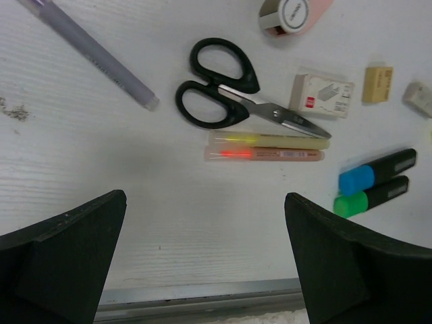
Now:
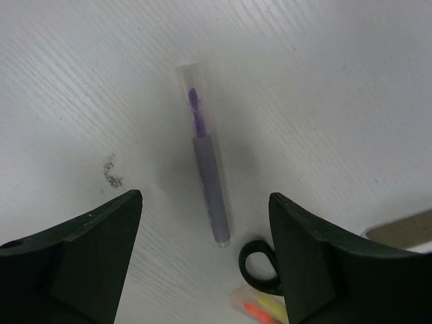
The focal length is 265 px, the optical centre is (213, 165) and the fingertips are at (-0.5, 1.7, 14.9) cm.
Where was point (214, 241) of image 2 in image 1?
[142, 109]
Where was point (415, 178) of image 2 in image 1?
out of view
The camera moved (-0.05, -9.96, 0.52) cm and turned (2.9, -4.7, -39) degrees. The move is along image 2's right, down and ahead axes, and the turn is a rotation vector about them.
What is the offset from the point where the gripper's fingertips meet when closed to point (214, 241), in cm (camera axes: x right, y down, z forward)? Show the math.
In image 1: (142, 109)
Lens distortion: small
With the camera's turn undone = (142, 109) rotated by (-2.9, 4.7, 39) degrees = (209, 98)
Shift in y = 98 − 241 = -143 px
Pixels from centre = 98 − 165 = -67 px
Depth = (focal length × move down − pixels from centre × move ahead) ÷ shift = (265 × (-9.96) − (-67) × 0.52) ÷ (-143) = (-2639.4 − (-34.84)) ÷ (-143) = -2604.56 ÷ (-143) = 18.2 cm
Right of the camera = (x − centre x) × depth ÷ focal length = (214 − 213) × 18.2 ÷ 265 = 0.1 cm
Down from the camera = (y − centre y) × depth ÷ focal length = (241 − 165) × 18.2 ÷ 265 = 5.2 cm
From the fingertips = (right, down, depth) − fingertips = (0.1, 5.2, 18.2) − (-0.5, 1.7, 14.9) = (0.6, 3.5, 3.3) cm
Would the fingertips close on that exact spot? no
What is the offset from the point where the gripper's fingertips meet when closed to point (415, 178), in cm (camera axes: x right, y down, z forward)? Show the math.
In image 1: out of view, so can't triangulate
Depth ≈ 17.4 cm
Right of the camera ≈ 13.5 cm
Down from the camera ≈ 0.8 cm
From the fingertips = (right, down, depth) − fingertips = (13.5, 0.8, 17.4) − (-0.5, 1.7, 14.9) = (14.0, -0.9, 2.5) cm
Would the fingertips close on that exact spot? no
